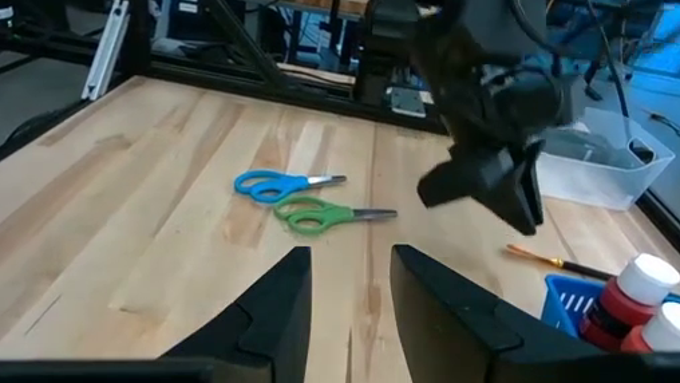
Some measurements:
Is it the spot at (470, 47) or the spot at (419, 85) that's farther from the camera?
the spot at (419, 85)
I'm checking: the spot at (26, 134) further than 700 mm from the camera? Return a boolean.
false
Give me the range from the camera to the spot at (549, 322). Measure in millimeters.
319 mm
Tell me the distance between the spot at (419, 85) and the spot at (255, 118). Measure in millimeters.
273 mm
